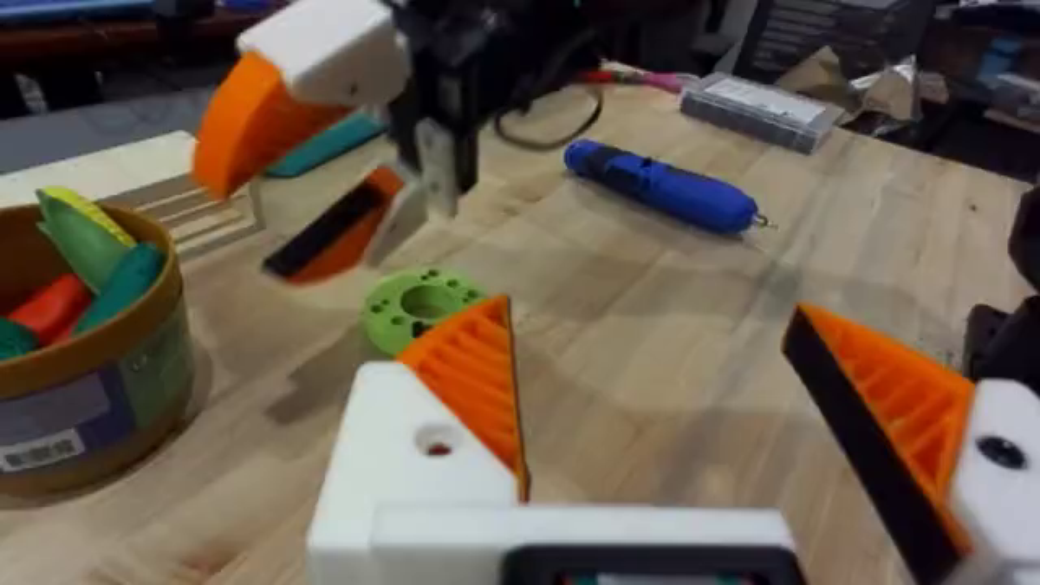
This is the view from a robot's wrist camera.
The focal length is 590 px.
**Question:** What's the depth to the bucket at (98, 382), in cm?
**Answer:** 26.7

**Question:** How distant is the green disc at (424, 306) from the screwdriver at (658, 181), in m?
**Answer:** 0.279

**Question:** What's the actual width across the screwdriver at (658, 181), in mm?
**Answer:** 43

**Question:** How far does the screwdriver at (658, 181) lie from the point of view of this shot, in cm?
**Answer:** 58.0

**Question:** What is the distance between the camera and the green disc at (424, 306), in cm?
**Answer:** 43.7

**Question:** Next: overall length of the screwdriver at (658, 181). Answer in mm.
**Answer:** 225

